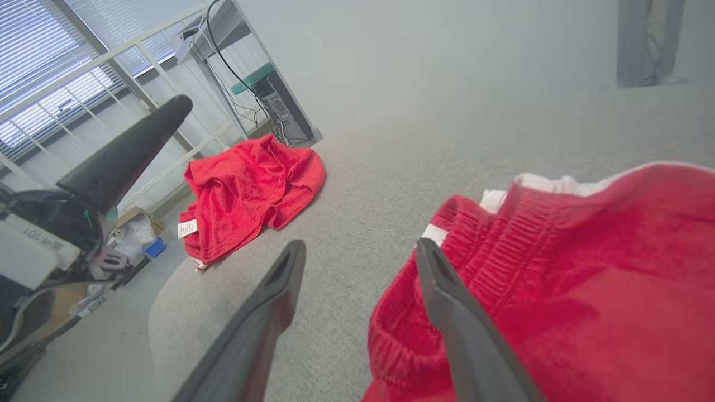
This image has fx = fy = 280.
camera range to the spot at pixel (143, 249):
178 centimetres.
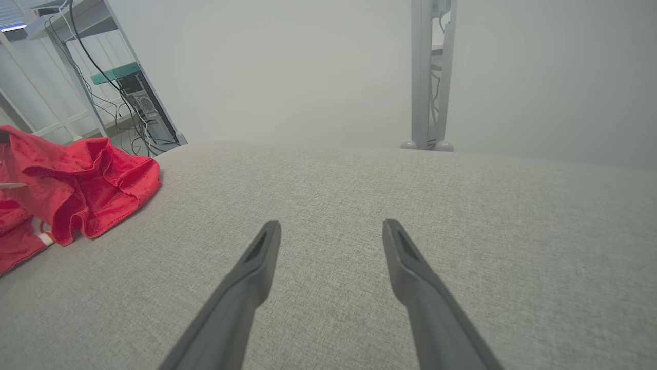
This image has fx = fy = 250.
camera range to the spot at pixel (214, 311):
6 centimetres.
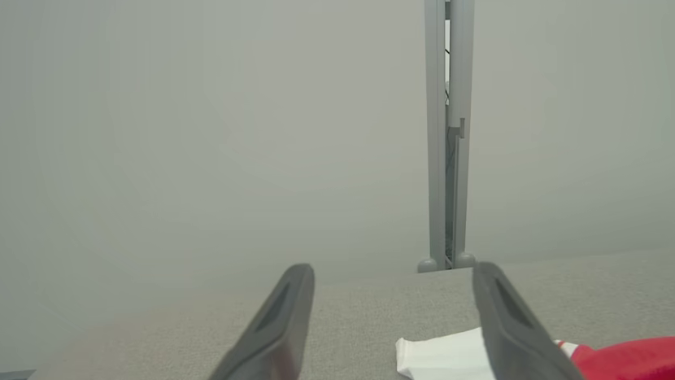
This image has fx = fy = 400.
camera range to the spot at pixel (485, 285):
9 centimetres.
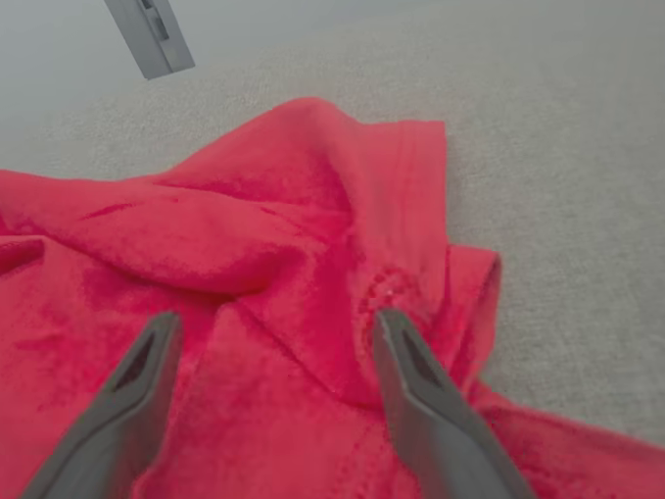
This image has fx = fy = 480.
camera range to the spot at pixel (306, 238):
14 centimetres.
